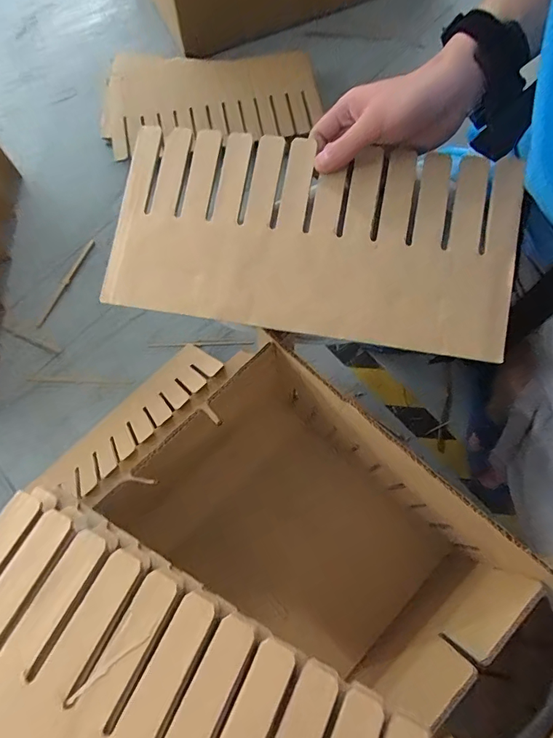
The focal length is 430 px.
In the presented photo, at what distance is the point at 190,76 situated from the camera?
0.772 metres

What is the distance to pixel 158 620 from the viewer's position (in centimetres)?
27.7

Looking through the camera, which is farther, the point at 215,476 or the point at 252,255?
the point at 215,476

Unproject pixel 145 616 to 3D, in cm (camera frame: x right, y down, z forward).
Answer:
(-8.6, 16.1, 27.8)

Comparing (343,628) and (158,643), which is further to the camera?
(343,628)

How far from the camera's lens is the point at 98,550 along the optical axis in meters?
0.294

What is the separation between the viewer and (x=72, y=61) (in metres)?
0.870

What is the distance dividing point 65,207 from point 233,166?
0.516 m

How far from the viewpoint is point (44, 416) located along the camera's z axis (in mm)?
661

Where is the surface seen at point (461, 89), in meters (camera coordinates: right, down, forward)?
(0.143, -0.216, 0.330)

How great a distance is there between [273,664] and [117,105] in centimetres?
88.2

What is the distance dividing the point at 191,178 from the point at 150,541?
15.14 inches

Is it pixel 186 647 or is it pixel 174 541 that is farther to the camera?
pixel 174 541

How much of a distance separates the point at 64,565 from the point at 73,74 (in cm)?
96.1

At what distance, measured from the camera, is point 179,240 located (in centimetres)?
38.3

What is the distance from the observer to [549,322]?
0.421 metres

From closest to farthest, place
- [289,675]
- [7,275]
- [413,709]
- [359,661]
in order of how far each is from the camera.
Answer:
[289,675], [413,709], [359,661], [7,275]

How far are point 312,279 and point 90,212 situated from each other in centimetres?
59.7

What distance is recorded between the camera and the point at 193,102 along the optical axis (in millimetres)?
763

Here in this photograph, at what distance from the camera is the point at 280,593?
0.491m

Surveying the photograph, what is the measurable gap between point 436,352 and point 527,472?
23.6cm

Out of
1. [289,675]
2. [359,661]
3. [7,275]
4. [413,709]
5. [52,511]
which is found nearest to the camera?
[289,675]

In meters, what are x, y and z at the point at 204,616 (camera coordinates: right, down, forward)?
(-0.047, 0.161, 0.278)
